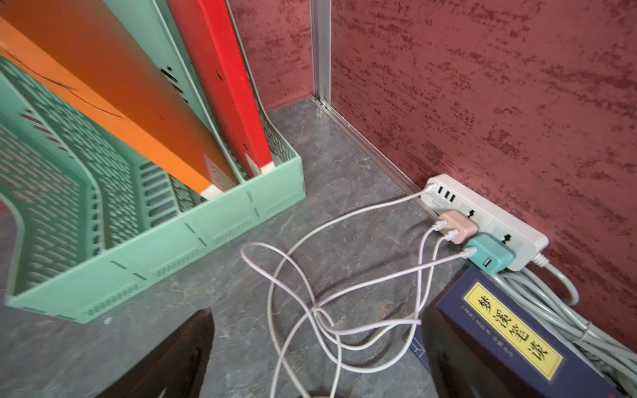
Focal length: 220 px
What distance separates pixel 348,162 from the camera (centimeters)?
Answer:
42 cm.
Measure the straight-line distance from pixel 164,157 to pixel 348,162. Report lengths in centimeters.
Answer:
29 cm.
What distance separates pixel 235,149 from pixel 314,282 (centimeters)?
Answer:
22 cm.
